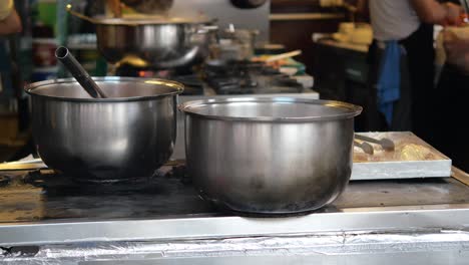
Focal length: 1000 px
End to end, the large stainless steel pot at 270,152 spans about 0.35 meters.
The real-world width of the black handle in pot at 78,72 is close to 0.03 meters.
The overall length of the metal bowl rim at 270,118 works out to 0.41 meters.
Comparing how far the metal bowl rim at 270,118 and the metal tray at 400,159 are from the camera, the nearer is the metal bowl rim.
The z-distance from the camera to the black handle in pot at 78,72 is 2.35 meters.
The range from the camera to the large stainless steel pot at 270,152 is 2.11 meters.
